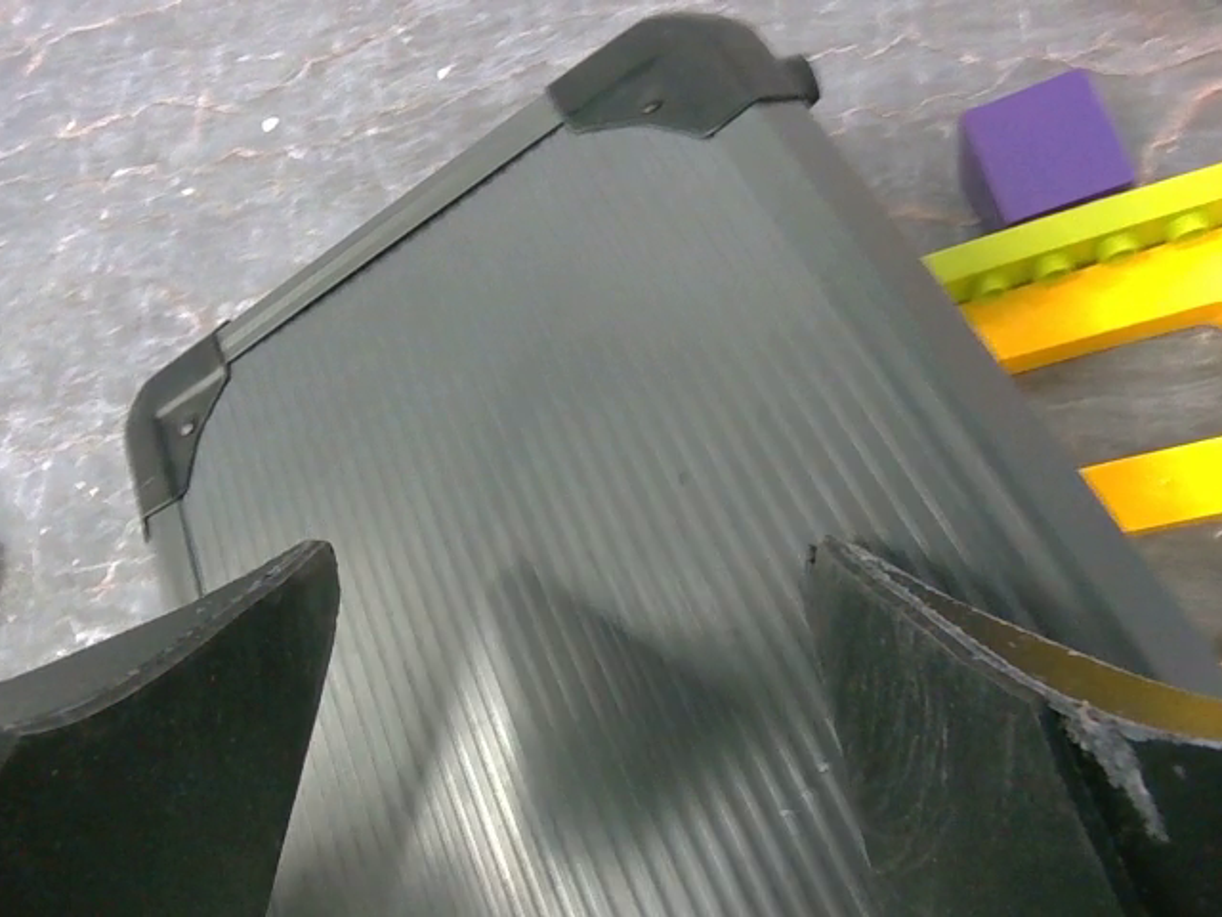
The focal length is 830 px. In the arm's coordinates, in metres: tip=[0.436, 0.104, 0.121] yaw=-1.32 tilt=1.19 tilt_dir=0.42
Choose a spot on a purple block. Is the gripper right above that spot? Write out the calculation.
Purple block: pixel (1041, 148)
Where the gripper would land: (613, 569)
Error right in the image ≈ 0.100 m
Error up in the image ≈ 0.116 m
Image right, in the arm's axes = (cos(yaw), sin(yaw)) = (cos(-1.32), sin(-1.32)) = (0.248, -0.969)
Image up, in the arm's axes = (-sin(yaw), cos(yaw)) = (0.969, 0.248)
Move = error right × image right + error up × image up = 0.100 × (0.248, -0.969) + 0.116 × (0.969, 0.248) = (0.137, -0.068) m
Target = tip + move = (0.436, 0.104) + (0.137, -0.068) = (0.573, 0.036) m
Distance to move = √(0.137² + (-0.068)²) = 0.153 m
Lined up (within 0.02 m)? 0.153 ≥ 0.02, so no
